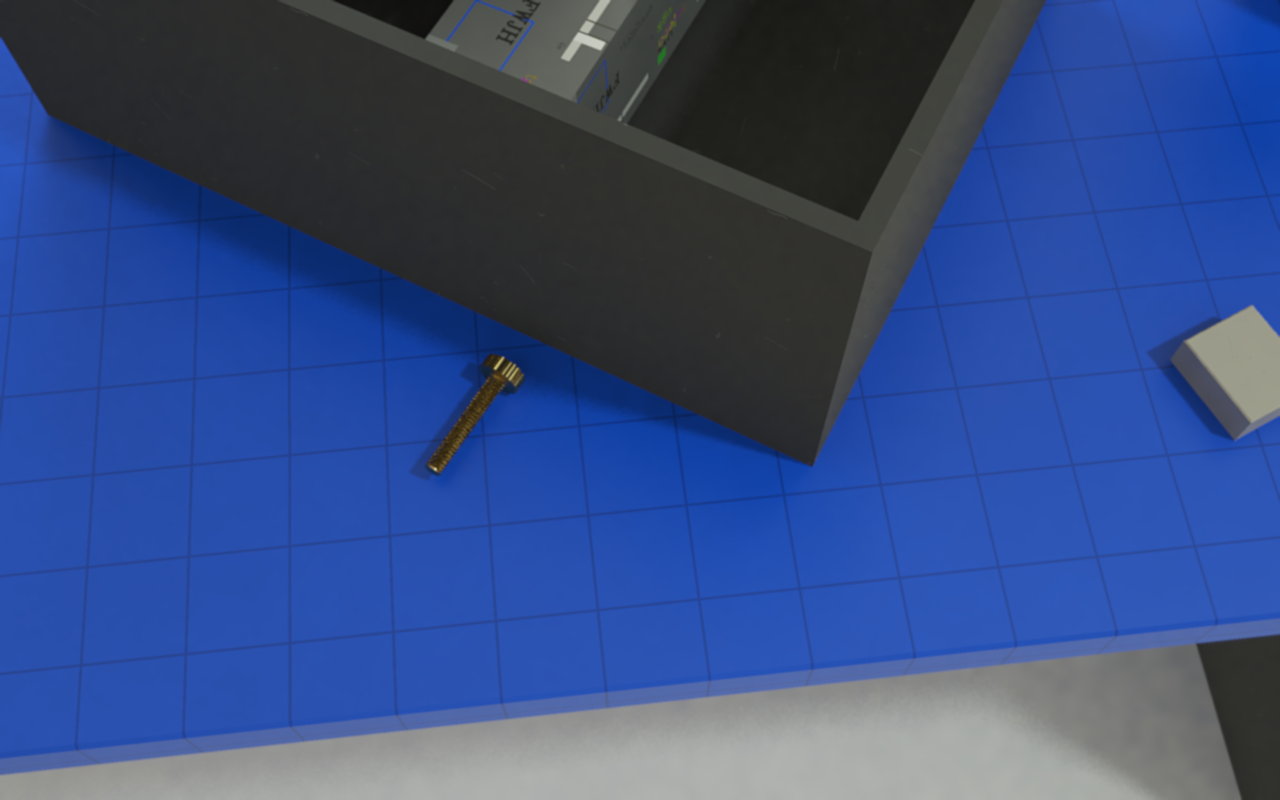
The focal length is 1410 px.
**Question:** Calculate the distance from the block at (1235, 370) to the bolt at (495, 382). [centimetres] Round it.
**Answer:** About 31 cm

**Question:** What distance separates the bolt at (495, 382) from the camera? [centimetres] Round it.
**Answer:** About 60 cm

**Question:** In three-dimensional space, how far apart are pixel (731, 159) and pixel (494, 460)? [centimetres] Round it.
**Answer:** About 18 cm

